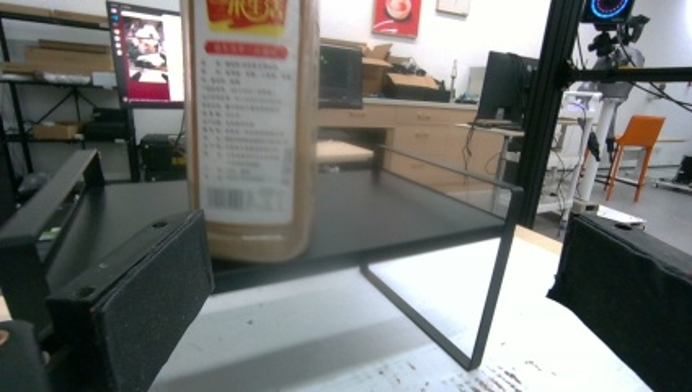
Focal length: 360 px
jar visible: True.
sensor-to-shelf at pixel (392,213) distance: 305 mm.
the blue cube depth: Not in the image.
